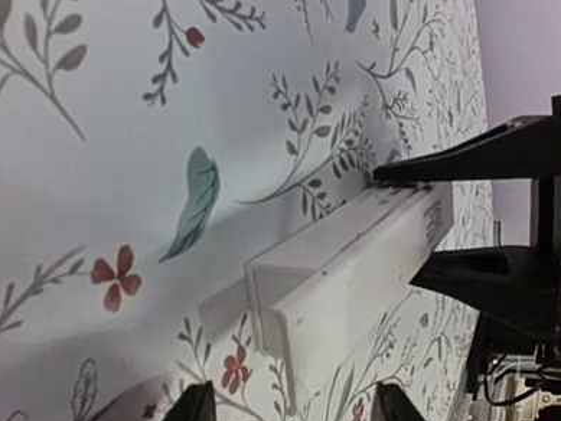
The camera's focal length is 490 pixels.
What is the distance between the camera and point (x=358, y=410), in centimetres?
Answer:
21
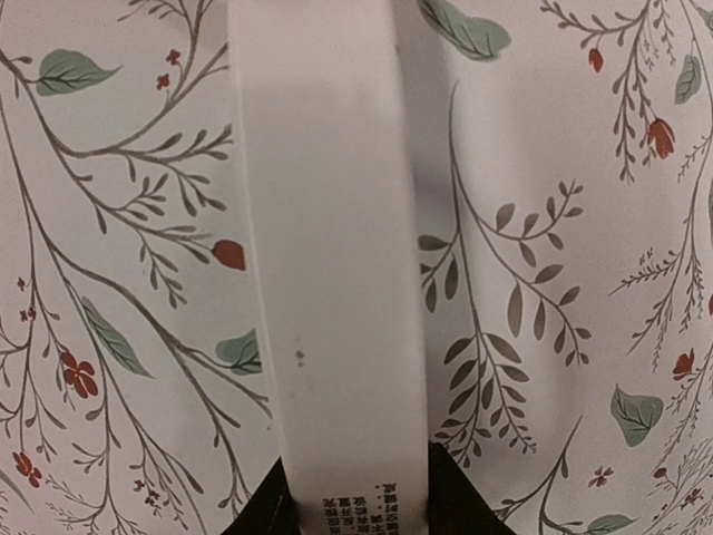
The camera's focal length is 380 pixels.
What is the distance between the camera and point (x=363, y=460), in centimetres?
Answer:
6
